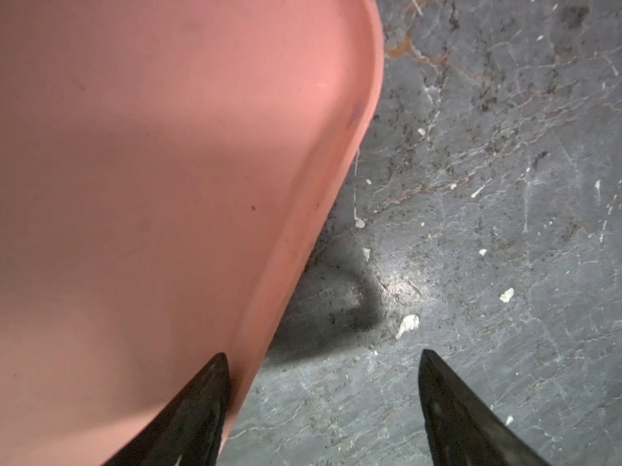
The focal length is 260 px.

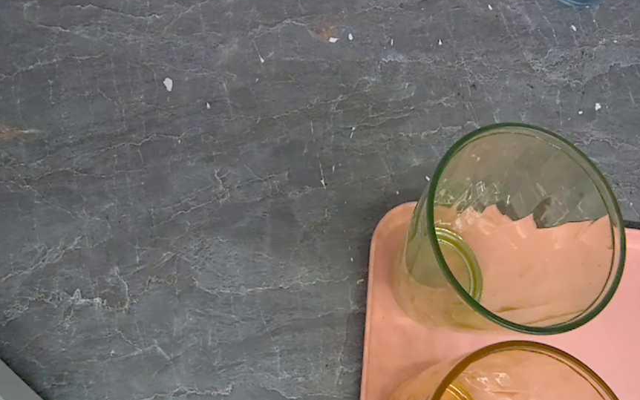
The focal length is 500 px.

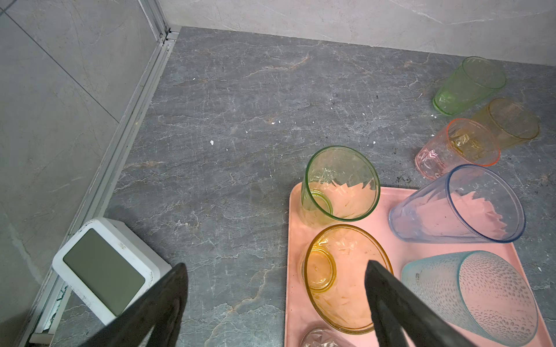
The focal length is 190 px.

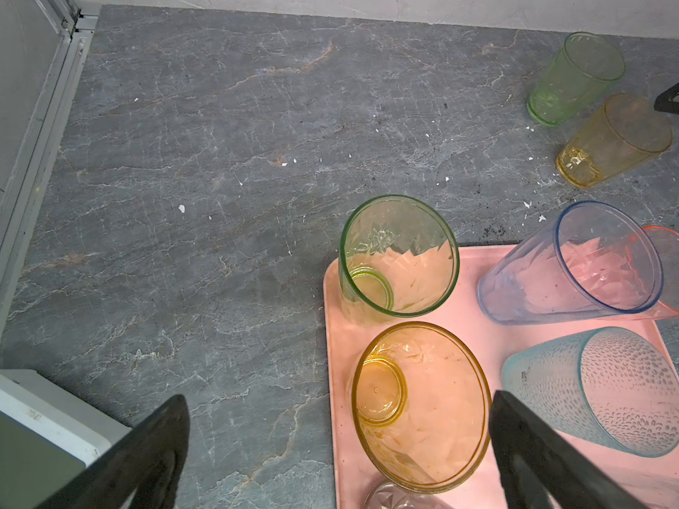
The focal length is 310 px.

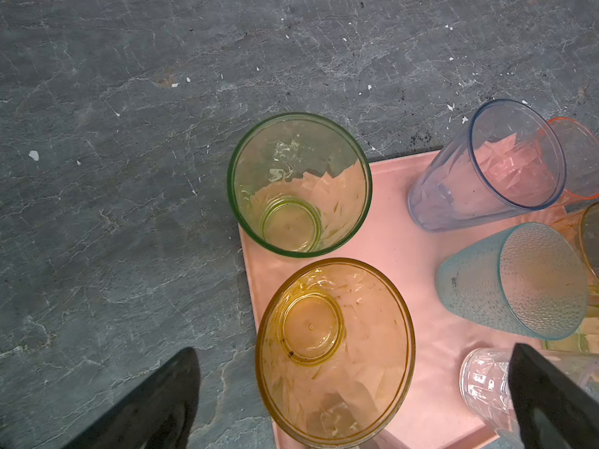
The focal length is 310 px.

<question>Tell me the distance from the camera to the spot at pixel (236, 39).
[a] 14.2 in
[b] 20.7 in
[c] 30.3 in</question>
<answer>a</answer>
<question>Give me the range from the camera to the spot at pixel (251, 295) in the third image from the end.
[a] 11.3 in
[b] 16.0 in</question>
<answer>a</answer>
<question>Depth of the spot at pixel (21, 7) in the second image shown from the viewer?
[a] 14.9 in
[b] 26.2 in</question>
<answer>a</answer>
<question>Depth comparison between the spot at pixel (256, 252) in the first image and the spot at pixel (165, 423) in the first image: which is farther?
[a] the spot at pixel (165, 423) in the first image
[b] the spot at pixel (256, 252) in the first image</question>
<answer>b</answer>
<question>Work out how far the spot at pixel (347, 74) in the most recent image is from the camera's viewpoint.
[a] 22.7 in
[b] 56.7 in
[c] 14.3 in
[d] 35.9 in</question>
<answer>c</answer>
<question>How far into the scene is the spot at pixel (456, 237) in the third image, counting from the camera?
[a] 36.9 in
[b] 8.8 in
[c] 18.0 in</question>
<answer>b</answer>
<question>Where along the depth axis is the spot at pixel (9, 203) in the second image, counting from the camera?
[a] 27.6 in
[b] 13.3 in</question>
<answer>b</answer>
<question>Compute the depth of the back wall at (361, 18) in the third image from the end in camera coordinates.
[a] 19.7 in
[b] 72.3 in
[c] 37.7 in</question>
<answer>a</answer>
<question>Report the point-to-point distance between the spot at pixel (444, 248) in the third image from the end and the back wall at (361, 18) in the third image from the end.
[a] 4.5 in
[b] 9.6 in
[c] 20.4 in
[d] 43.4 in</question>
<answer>c</answer>
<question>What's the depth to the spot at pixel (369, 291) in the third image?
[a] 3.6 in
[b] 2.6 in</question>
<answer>a</answer>
